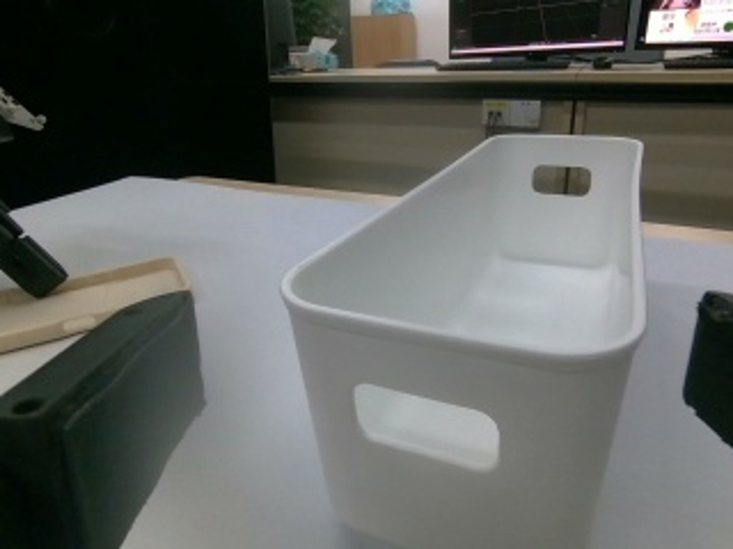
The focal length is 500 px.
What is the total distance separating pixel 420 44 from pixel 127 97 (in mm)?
3363

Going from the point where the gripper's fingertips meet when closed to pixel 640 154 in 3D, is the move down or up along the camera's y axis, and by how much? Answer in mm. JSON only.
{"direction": "up", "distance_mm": 76}

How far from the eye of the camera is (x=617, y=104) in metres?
1.327

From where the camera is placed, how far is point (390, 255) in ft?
0.700

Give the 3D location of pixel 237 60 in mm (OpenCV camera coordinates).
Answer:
(-363, -606, 1425)

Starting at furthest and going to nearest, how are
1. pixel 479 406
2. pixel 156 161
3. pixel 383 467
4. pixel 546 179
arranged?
1. pixel 156 161
2. pixel 546 179
3. pixel 383 467
4. pixel 479 406

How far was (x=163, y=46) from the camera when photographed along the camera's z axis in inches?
58.81

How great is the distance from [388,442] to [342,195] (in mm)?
524

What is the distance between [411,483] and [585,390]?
6.5cm

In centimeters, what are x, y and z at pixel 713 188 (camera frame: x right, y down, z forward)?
(94.9, -23.5, 129.7)

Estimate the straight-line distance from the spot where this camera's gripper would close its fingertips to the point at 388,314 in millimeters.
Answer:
108

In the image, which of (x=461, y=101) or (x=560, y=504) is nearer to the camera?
(x=560, y=504)

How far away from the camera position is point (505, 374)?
11.6 cm

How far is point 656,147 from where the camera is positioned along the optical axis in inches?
52.06

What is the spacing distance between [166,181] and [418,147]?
1.098 metres

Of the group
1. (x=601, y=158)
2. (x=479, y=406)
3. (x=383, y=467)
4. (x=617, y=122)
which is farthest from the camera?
(x=617, y=122)

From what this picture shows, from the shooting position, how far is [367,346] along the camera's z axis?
0.431 ft

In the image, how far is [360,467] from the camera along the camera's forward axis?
0.157 meters

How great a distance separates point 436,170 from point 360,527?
5.054 ft

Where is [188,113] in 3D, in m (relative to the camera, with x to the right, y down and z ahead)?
(-0.549, -0.503, 1.578)

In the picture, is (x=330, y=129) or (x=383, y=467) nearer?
(x=383, y=467)

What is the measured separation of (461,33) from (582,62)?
46.6 centimetres

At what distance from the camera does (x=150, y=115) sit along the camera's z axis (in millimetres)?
1588

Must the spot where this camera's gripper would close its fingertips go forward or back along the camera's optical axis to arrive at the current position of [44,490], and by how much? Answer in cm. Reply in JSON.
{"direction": "back", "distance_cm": 5.3}

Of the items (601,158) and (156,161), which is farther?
(156,161)

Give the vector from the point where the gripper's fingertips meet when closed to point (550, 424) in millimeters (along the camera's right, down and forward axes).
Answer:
(29, 30, 6)

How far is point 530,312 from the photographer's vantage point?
0.312 m
